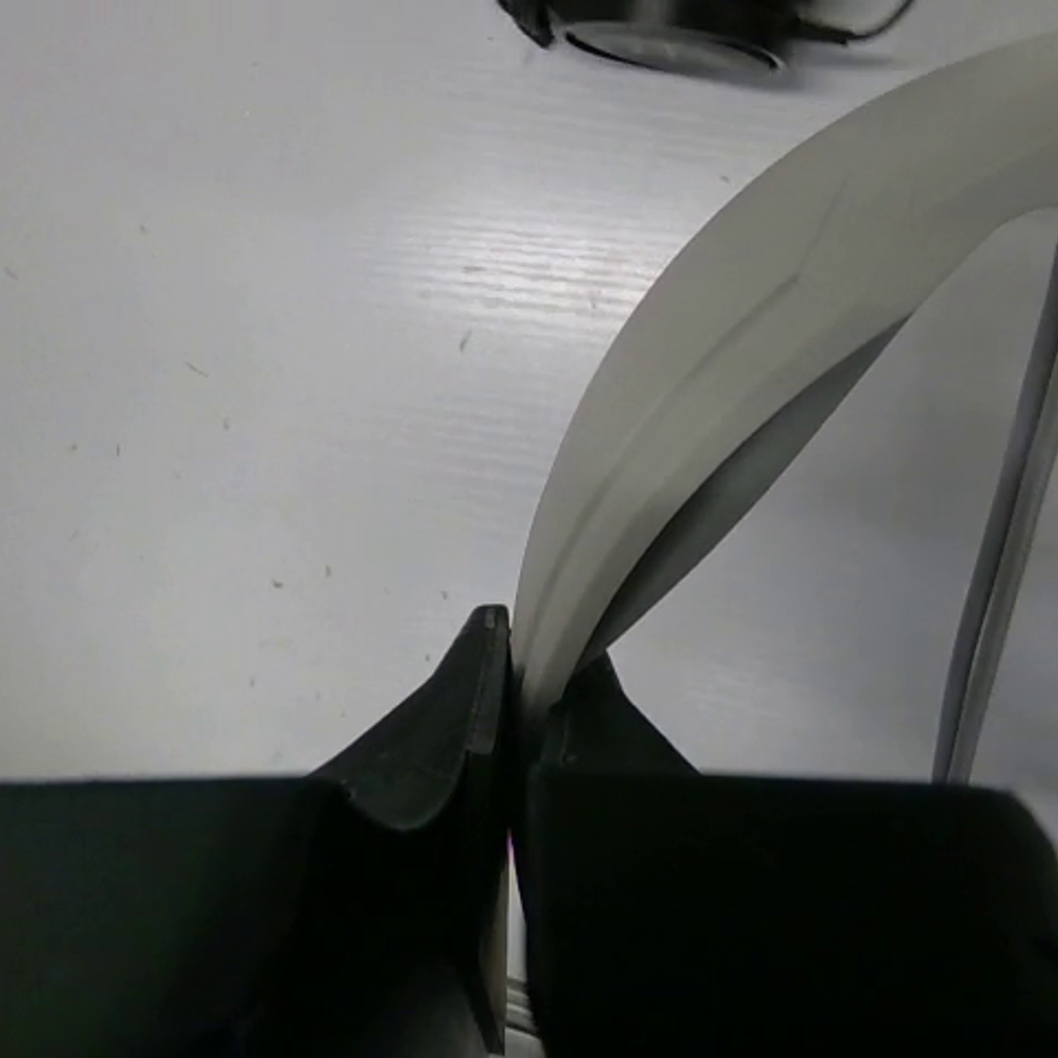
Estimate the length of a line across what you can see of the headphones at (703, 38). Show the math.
Actual size ≈ 10.5 cm
Opposite edges: (532, 38), (871, 38)
Apparent size = 871 - 532 = 339 px
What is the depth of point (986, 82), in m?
0.09
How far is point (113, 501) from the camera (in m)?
0.38
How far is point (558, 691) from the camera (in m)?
0.10
